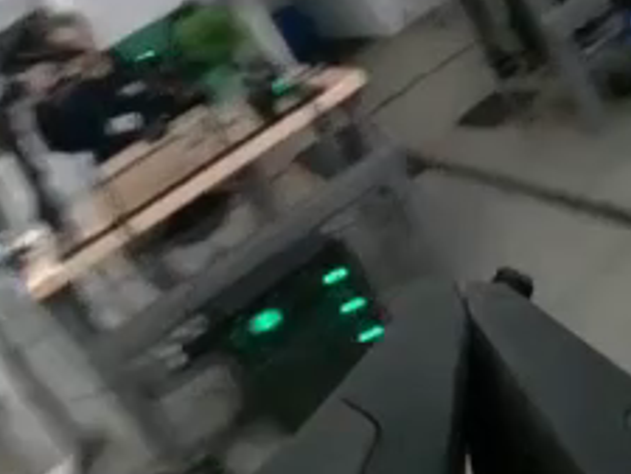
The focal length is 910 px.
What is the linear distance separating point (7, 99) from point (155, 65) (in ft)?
1.842

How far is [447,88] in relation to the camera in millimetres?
5018

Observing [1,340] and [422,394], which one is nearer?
[422,394]

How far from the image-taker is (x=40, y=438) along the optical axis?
3445 mm

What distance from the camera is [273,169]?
10.399 ft

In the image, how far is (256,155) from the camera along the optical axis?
2.873 meters

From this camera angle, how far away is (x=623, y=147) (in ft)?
11.127

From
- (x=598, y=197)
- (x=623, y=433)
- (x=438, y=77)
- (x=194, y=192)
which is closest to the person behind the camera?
(x=623, y=433)

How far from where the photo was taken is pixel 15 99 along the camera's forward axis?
3.277 metres

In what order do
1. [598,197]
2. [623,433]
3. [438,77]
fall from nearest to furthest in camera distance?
[623,433] < [598,197] < [438,77]

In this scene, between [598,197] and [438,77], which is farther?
[438,77]

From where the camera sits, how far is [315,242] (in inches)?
114.51

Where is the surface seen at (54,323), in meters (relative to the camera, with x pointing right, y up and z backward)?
(-0.814, -0.267, -2.940)

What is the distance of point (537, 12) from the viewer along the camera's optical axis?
344.2 cm

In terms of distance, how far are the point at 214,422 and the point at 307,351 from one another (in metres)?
0.479

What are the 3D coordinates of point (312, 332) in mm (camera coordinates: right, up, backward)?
(-4, -298, -2929)

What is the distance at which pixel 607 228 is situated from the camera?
299.8 centimetres

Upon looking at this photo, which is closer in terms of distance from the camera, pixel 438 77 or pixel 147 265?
pixel 147 265

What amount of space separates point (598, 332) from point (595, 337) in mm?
25

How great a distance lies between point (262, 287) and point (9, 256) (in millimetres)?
866

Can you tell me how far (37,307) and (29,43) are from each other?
3.404 feet

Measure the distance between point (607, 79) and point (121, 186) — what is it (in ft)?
6.923

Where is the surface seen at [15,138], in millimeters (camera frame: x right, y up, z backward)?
(-1040, 346, -3211)
